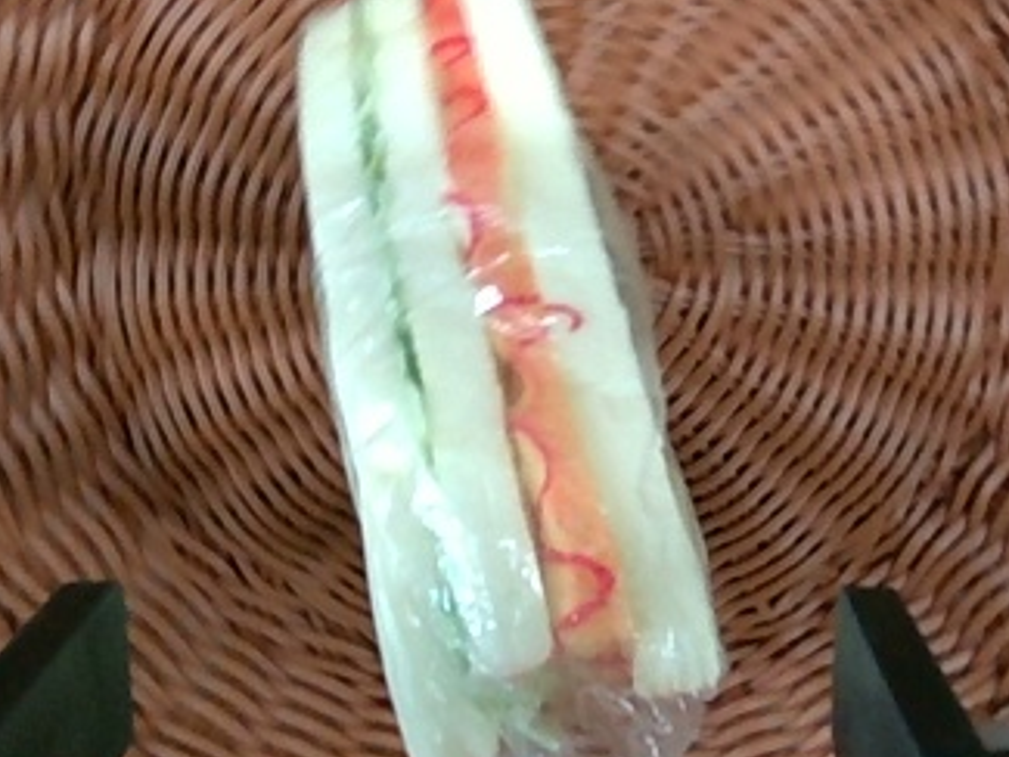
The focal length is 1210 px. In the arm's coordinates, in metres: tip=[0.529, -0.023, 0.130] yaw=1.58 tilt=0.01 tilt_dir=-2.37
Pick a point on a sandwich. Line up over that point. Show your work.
Sandwich: pixel (498, 392)
Where the gripper would land: (499, 549)
Gap right in the picture ~ 0.000 m
Gap up in the picture ~ 0.020 m
Picture right, in the arm's axes = (cos(yaw), sin(yaw)) = (cos(1.58), sin(1.58)) = (-0.009, 1.000)
Picture up, in the arm's axes = (-sin(yaw), cos(yaw)) = (-1.000, -0.009)
Move = gap right * picture right + gap up * picture up = 0.000 * (-0.009, 1.000) + 0.020 * (-1.000, -0.009) = (-0.020, 0.000) m
Target = tip + move = (0.529, -0.023) + (-0.020, 0.000) = (0.509, -0.023) m
Distance to move = sqrt((-0.020)**2 + 0.000**2) = 0.02000 m
Already lined up (within 0.02 m)? 0.02000 >= 0.02, so no
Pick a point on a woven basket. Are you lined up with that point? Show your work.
Woven basket: pixel (976, 79)
Where the gripper would land: (499, 549)
Gap right in the picture ~ 0.101 m
Gap up in the picture ~ 0.065 m
Picture right, in the arm's axes = (cos(yaw), sin(yaw)) = (cos(1.58), sin(1.58)) = (-0.009, 1.000)
Picture up, in the arm's axes = (-sin(yaw), cos(yaw)) = (-1.000, -0.009)
Move = gap right * picture right + gap up * picture up = 0.101 * (-0.009, 1.000) + 0.065 * (-1.000, -0.009) = (-0.066, 0.100) m
Target = tip + move = (0.529, -0.023) + (-0.066, 0.100) = (0.463, 0.077) m
Distance to move = sqrt((-0.066)**2 + 0.100**2) = 0.120 m
Lined up (within 0.02 m)? 0.120 >= 0.02, so no
